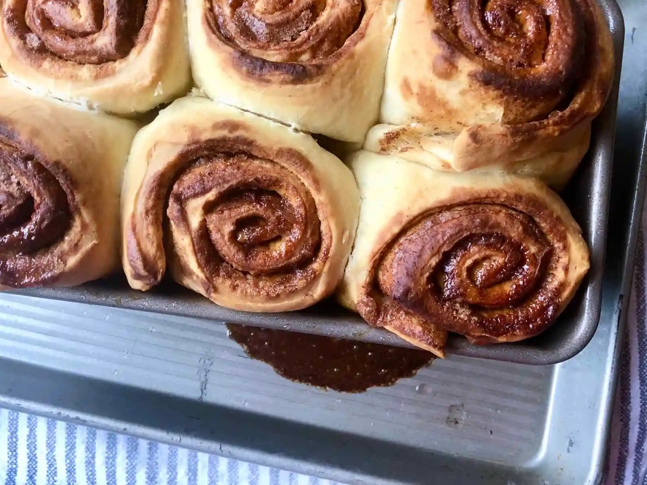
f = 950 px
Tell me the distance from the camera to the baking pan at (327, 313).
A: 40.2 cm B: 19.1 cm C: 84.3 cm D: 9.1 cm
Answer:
A
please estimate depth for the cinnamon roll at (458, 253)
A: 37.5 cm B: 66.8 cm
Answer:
A
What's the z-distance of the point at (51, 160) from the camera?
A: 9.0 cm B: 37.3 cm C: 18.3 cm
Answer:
B
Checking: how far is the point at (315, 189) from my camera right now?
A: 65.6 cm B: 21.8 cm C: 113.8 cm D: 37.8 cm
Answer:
D
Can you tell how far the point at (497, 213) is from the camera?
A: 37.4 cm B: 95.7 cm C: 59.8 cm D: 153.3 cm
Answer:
A
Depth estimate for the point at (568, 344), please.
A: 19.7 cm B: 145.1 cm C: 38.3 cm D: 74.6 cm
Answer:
C
